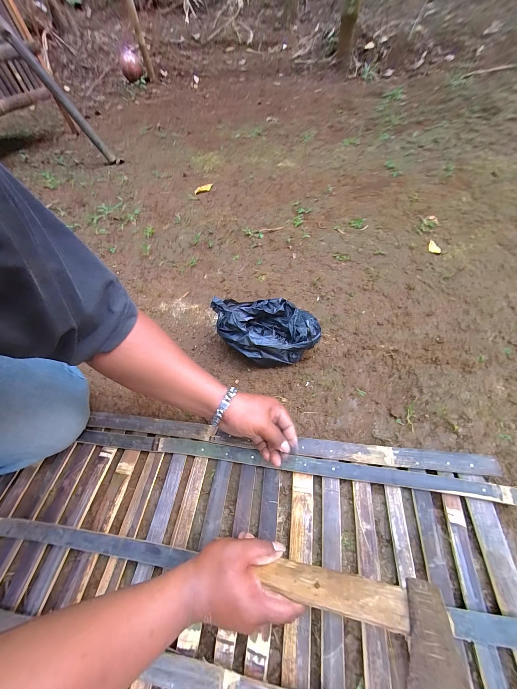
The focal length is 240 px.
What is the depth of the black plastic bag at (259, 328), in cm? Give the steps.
Edge pixels: (216, 332), (321, 332)
True size ≈ 22.8 cm
Size in pixels = 321 − 216 = 105 px
Distance from the camera = focal length × true size / size in pixels = 240 × 22.8 / 105 = 52.1 cm
